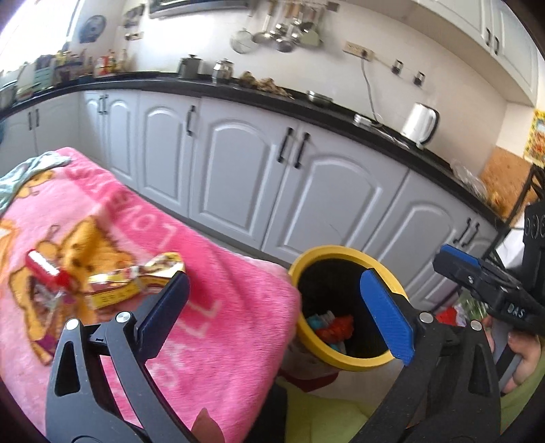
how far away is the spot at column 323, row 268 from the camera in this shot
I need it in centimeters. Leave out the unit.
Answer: 44.0
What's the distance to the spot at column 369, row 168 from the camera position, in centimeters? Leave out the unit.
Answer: 62.6
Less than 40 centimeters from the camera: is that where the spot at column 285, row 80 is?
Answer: no
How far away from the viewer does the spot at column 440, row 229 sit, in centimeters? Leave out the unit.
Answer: 62.5
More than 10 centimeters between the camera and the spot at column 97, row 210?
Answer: yes
